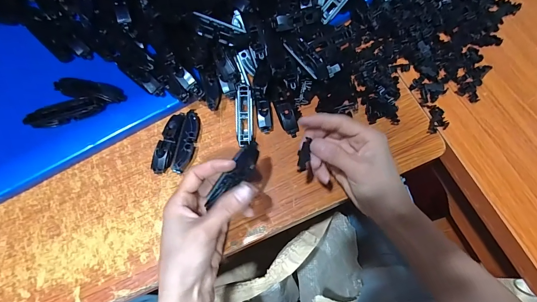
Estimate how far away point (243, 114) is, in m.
0.346
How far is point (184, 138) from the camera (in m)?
0.340
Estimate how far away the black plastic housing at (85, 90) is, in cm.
34.6
